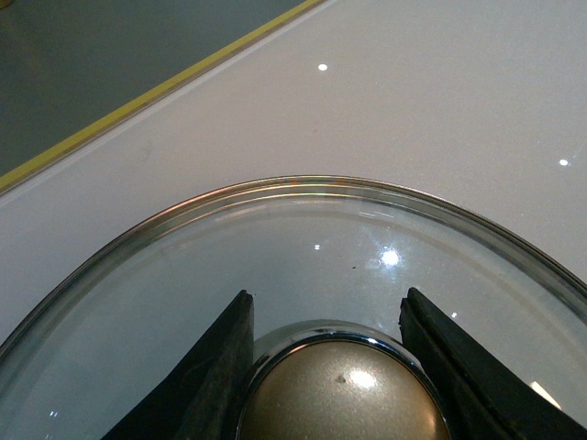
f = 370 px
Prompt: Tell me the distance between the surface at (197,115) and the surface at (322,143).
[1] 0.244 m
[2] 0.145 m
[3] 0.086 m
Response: [3]

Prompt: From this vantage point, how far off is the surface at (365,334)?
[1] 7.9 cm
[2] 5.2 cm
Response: [1]

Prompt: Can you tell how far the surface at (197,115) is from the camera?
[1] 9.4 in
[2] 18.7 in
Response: [1]

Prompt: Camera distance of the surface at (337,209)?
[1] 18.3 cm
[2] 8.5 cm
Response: [1]

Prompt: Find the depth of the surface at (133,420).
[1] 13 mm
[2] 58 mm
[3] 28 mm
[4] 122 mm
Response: [2]

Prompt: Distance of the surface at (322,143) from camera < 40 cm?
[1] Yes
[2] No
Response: [1]

